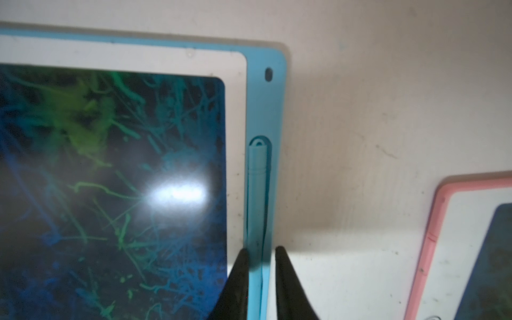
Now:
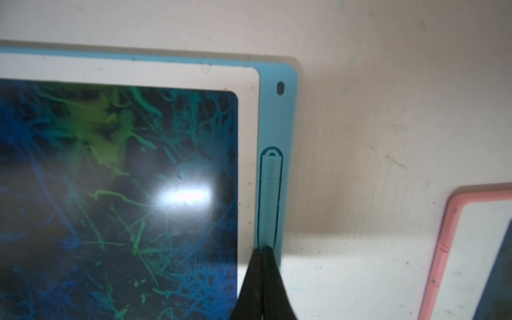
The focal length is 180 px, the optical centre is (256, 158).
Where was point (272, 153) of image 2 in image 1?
[259, 142]
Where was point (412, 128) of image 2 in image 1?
[401, 117]
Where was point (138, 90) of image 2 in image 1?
[119, 75]
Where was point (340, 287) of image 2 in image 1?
[330, 279]
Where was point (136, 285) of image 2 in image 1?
[122, 280]
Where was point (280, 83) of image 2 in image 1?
[268, 69]
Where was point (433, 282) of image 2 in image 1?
[421, 271]
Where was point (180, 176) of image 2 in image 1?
[166, 167]
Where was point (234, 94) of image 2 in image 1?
[220, 80]
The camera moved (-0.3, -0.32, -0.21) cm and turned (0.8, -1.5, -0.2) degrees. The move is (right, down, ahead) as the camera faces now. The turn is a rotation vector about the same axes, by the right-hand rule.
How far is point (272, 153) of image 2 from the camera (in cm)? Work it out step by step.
Same point in image 1: (259, 142)
Lens distortion: small
Without the rotation = (259, 142) rotated by (-0.8, 1.5, 0.2) degrees = (264, 145)
Shift in x = 264 - 272 = -8 px, too small to triangulate
Estimated depth ≈ 8.4 cm
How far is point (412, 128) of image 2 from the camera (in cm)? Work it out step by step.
Same point in image 1: (401, 117)
Lens distortion: small
Without the rotation = (401, 117) rotated by (-0.8, 1.5, 0.2) degrees = (409, 119)
Shift in y = 119 - 128 = -9 px, too small to triangulate
Estimated depth ≈ 8.3 cm
